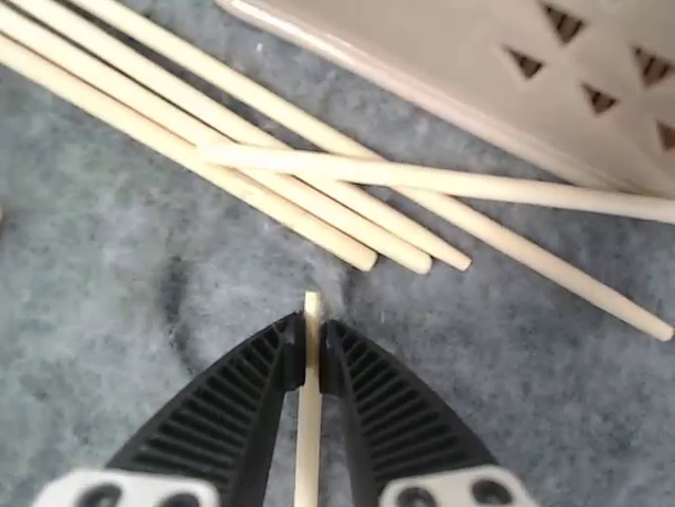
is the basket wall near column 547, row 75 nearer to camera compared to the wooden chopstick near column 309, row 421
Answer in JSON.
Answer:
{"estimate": true}
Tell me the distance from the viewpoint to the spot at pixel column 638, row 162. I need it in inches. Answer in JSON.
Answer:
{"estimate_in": 4.2}
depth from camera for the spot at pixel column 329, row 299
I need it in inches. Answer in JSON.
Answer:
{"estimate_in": 4.9}
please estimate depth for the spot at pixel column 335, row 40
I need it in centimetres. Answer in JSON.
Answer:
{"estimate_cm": 11.9}
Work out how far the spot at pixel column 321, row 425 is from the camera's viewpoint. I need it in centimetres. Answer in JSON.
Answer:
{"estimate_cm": 12.2}
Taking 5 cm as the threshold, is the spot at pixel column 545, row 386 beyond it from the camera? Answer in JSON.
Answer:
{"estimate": true}
